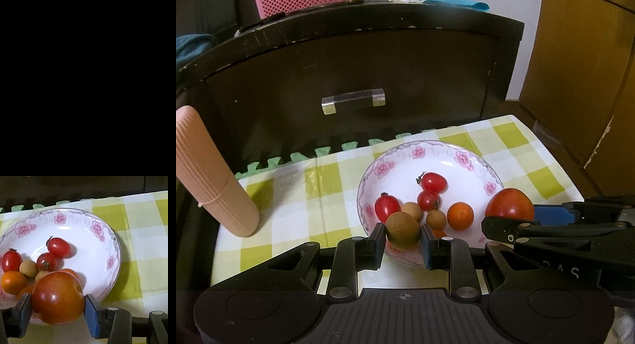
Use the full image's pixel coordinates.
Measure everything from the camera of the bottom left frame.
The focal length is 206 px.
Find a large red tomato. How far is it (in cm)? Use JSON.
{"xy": [58, 298], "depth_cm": 12.9}
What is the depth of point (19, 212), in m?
0.390
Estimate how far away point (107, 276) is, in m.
0.244
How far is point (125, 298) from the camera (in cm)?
24.5
